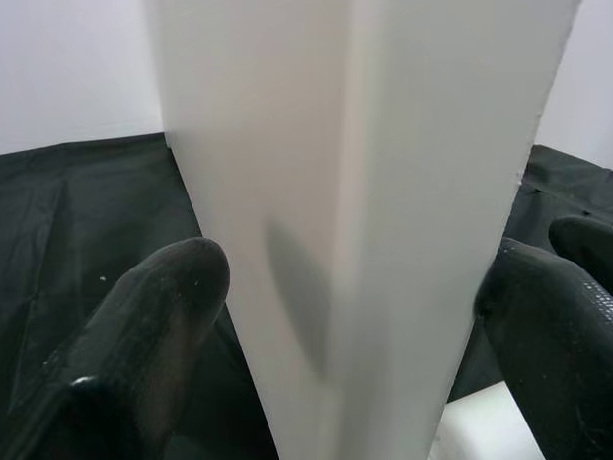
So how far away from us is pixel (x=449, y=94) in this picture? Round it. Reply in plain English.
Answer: Pixel (x=449, y=94) appears at a camera distance of 6 centimetres.
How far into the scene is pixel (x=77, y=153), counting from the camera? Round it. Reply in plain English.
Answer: Pixel (x=77, y=153) has a depth from the camera of 47 centimetres.
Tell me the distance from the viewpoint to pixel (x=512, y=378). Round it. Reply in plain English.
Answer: As far as I can tell, pixel (x=512, y=378) is 8 centimetres from the camera.
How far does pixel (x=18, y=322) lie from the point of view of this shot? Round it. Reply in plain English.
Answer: The scene depth at pixel (x=18, y=322) is 25 centimetres.
